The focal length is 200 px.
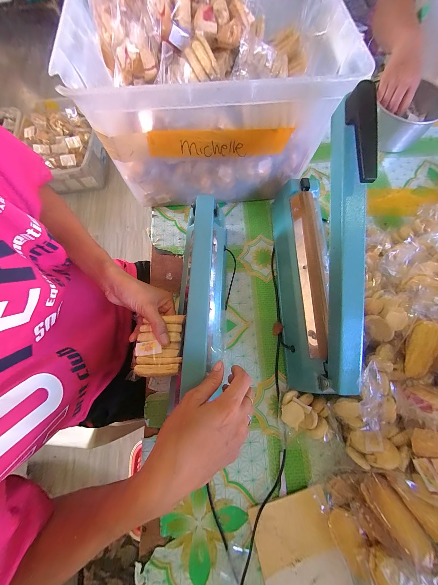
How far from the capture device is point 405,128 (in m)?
0.452

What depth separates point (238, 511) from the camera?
0.979 feet

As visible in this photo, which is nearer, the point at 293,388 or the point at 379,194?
the point at 293,388

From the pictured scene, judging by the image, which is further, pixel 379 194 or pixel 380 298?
pixel 379 194

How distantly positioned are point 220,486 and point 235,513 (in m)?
0.039

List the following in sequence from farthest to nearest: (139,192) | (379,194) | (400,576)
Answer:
(379,194), (139,192), (400,576)

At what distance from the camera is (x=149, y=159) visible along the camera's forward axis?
341 millimetres

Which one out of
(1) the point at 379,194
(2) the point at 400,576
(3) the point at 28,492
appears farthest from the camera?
(1) the point at 379,194

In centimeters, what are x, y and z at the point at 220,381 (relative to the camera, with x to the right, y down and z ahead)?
(0.2, 10.5, 23.3)

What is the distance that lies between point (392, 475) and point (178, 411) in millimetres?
306

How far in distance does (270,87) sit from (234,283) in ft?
0.954

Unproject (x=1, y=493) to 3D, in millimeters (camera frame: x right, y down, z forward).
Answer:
(-200, 184, 182)

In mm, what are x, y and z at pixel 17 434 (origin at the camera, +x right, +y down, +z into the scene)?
(-190, 134, 187)

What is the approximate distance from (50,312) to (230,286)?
0.292 metres

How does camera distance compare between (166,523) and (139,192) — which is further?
(139,192)

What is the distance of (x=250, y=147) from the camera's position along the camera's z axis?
1.084 feet

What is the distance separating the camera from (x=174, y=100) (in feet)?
0.803

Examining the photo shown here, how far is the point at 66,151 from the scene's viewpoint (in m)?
1.118

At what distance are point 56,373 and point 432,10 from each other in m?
1.023

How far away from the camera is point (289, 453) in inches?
12.87

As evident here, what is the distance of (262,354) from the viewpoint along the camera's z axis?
1.228ft

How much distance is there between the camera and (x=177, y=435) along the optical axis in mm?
177

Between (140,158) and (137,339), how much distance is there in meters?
0.302
